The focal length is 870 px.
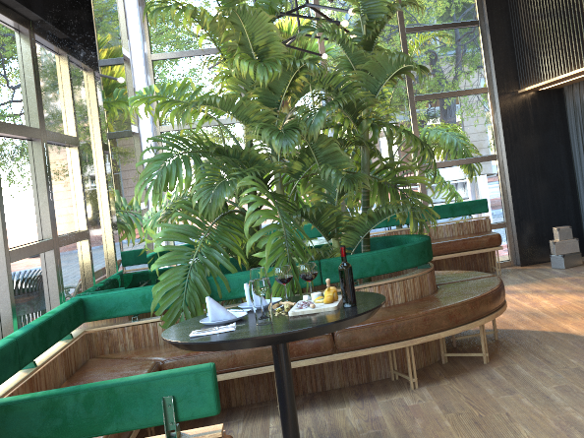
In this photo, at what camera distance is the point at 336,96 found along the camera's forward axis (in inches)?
239

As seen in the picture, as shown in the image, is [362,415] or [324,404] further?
[324,404]

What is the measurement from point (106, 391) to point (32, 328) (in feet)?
6.16

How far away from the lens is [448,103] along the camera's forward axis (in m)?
10.2

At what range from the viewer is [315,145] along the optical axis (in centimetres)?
628

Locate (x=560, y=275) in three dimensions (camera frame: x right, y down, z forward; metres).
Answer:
(2.81, 0.61, 8.99)

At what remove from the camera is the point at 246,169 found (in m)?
6.02

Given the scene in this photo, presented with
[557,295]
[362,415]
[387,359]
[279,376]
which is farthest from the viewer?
[557,295]

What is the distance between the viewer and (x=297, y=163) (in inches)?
257

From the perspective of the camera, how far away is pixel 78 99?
5907 mm

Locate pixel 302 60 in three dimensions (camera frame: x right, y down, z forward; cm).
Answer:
(6, -108, 596)

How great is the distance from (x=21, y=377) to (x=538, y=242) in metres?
6.86

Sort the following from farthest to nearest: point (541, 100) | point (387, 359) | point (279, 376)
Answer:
point (541, 100) > point (387, 359) > point (279, 376)

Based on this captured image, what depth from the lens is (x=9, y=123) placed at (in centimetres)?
521

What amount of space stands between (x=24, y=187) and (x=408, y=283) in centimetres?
250

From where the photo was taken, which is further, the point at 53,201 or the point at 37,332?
the point at 53,201

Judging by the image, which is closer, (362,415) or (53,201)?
(362,415)

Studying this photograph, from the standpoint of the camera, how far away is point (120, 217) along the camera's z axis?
6.09 meters

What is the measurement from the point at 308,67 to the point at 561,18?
350cm

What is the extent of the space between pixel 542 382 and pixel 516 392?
0.70 feet

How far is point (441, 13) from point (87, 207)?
5.68 meters

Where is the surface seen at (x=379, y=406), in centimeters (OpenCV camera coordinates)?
(53, 110, 532)

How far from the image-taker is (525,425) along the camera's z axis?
14.7 ft
